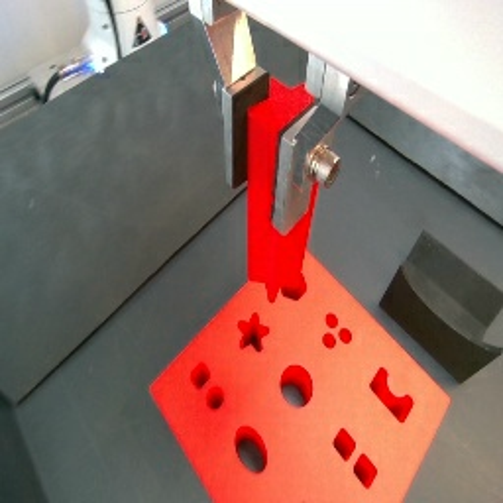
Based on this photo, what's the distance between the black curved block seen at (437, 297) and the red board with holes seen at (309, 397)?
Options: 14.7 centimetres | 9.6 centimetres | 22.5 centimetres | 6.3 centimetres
22.5 centimetres
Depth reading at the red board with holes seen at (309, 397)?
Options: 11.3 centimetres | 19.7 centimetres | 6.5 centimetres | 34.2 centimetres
34.2 centimetres
